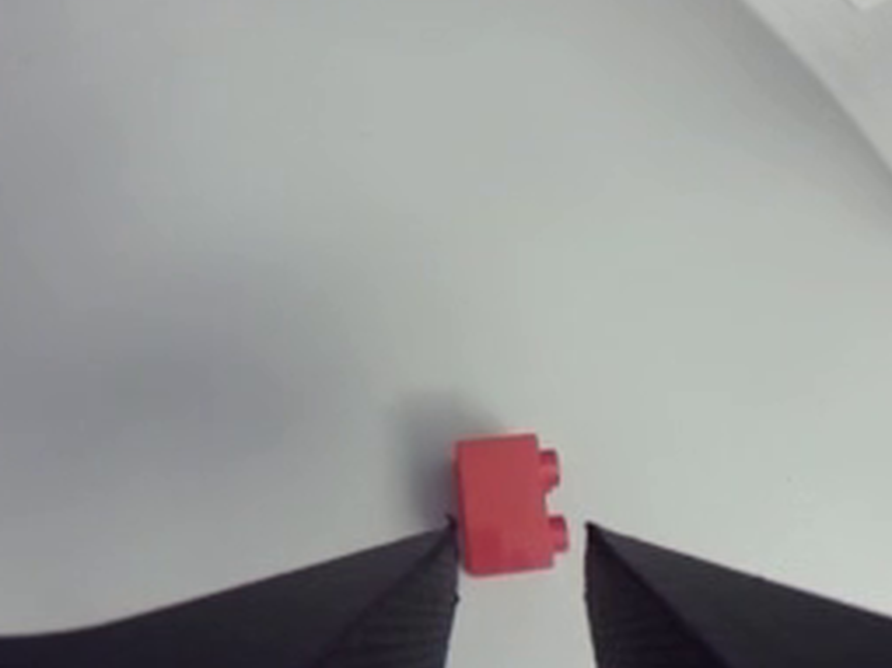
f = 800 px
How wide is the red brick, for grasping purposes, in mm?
23 mm
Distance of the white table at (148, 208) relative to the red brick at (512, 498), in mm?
145 mm
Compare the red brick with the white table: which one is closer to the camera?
the red brick
